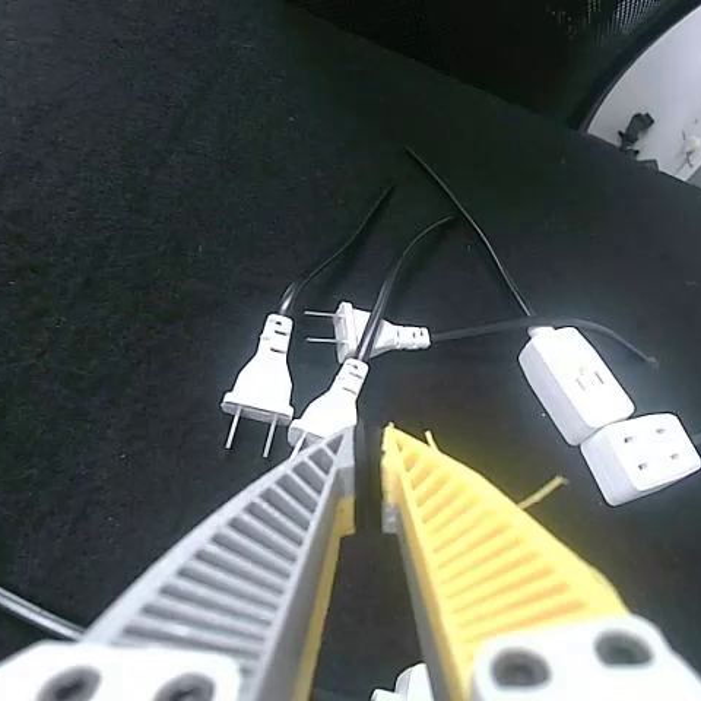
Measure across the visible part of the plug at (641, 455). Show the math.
Physical size ≈ 2.9 cm
Edge pixels: (624, 421), (658, 488)
Size in pixels = √((658 - 624)² + (488 - 421)²) = 75 px
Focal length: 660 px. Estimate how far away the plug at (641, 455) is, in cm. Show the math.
Depth = focal length · physical size / size in pixels = 660 · 2.9 / 75 = 25.5 cm
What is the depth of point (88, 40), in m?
0.318
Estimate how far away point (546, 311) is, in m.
0.329
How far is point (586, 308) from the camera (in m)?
0.342
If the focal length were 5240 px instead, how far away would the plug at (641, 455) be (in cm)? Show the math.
Depth = focal length · physical size / size in pixels = 5240 · 2.9 / 75 = 202.6 cm
